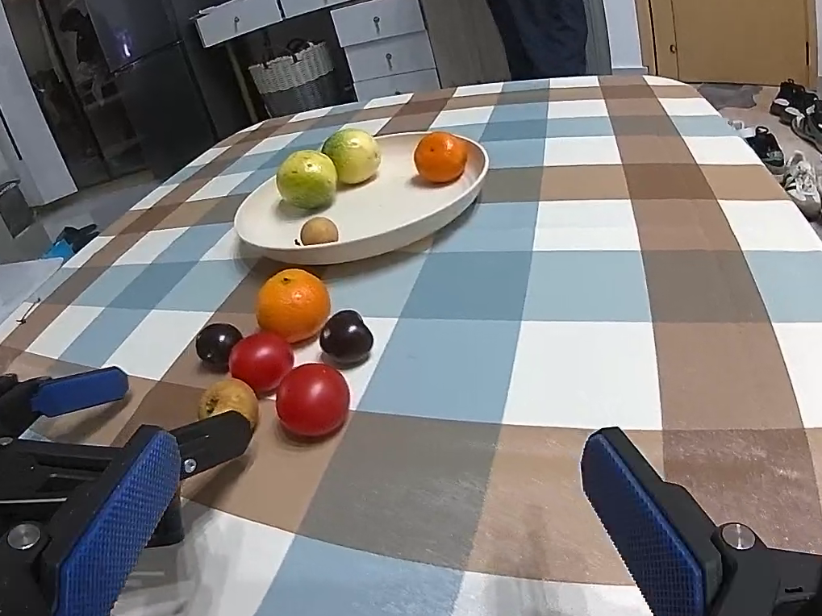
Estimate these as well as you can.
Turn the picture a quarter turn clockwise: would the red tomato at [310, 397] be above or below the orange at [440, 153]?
Above
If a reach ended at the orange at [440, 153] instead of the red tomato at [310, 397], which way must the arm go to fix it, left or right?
Left
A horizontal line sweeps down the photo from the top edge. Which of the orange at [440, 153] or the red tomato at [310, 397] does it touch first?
The orange
